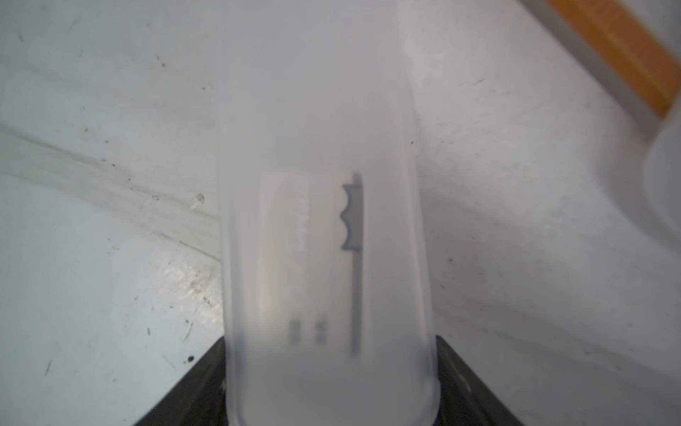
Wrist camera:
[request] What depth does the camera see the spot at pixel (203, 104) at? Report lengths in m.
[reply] 0.120 metres
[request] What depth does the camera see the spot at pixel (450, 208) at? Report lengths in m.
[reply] 0.126 metres
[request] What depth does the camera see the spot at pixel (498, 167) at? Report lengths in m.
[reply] 0.131 metres
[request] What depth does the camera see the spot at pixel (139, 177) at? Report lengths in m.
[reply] 0.114 metres
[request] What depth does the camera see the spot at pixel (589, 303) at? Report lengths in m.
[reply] 0.128 metres
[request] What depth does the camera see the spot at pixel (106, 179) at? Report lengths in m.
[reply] 0.112 metres
